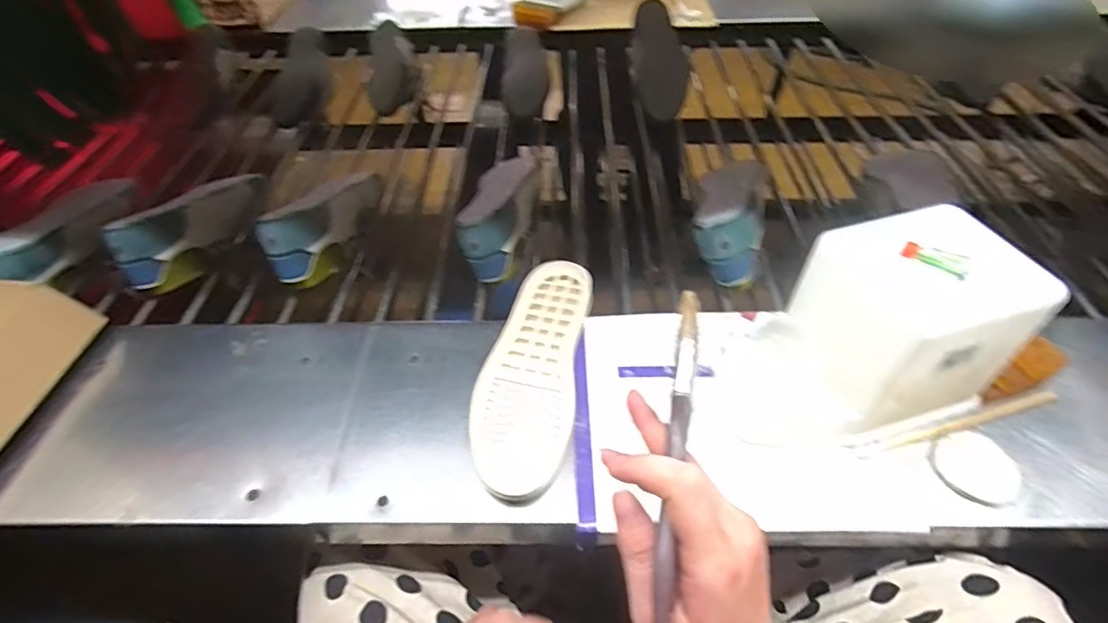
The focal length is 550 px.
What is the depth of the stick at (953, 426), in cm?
53.3
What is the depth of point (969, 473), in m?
0.502
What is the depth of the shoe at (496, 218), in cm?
76.8
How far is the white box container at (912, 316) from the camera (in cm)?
51.7
